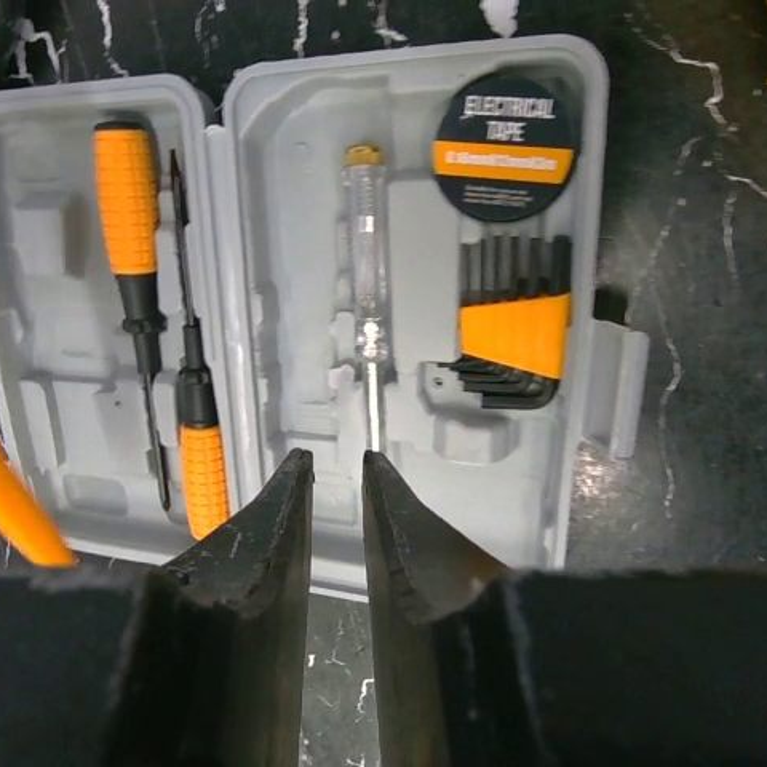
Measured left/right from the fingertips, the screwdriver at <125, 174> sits 3.1 inches left.
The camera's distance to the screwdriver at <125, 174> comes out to 9.1 inches.
